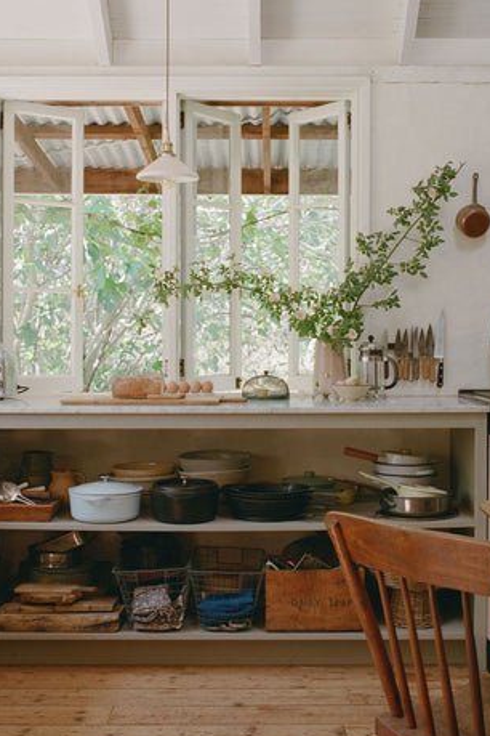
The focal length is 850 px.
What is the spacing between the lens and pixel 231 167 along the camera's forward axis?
4.11 m

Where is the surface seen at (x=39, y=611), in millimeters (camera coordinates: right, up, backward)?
(-831, -982, -3511)

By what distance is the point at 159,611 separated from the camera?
11.4ft

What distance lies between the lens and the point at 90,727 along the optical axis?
116 inches

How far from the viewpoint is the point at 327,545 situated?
3.76 metres

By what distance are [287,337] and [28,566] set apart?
61.9 inches

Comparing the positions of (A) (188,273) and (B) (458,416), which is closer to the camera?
(B) (458,416)

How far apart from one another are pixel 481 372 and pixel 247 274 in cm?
119

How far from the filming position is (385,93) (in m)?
3.94

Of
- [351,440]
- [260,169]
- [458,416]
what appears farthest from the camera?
[260,169]

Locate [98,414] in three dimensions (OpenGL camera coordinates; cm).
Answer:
(-58, -18, -339)

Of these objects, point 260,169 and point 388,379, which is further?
point 260,169

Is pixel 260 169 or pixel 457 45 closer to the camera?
pixel 457 45

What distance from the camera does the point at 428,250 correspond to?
12.6 ft

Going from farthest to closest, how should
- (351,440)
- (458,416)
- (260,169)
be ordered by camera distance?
(260,169), (351,440), (458,416)

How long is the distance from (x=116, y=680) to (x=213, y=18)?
114 inches

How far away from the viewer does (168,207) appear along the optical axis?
3996 millimetres

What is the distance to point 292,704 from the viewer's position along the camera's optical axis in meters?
3.11

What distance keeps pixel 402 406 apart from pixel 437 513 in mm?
459

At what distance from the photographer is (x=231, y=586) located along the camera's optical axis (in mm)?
3601

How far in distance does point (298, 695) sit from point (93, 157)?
4958 millimetres

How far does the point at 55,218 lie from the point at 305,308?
1.29 m

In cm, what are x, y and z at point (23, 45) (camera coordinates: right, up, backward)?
(-105, 153, -400)
